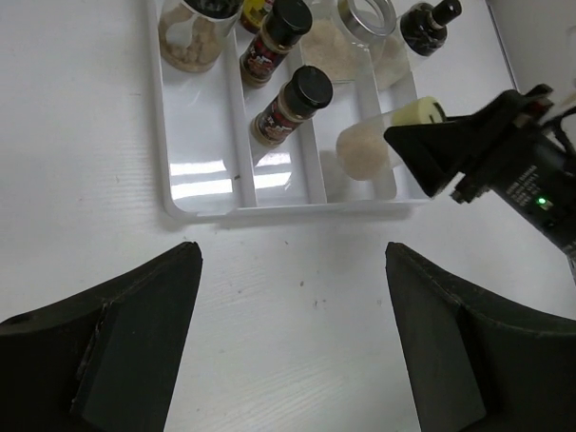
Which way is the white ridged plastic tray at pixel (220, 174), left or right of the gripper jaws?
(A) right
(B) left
(B)
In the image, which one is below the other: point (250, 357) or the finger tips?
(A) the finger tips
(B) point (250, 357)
(B)
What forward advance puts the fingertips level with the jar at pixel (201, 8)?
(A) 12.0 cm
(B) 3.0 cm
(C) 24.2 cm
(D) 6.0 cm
(C)
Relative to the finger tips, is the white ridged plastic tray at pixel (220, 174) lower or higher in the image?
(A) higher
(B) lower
(A)
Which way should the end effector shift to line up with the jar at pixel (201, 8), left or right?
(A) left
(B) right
(A)
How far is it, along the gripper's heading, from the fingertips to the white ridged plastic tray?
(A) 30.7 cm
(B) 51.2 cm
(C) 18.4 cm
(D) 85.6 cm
(C)
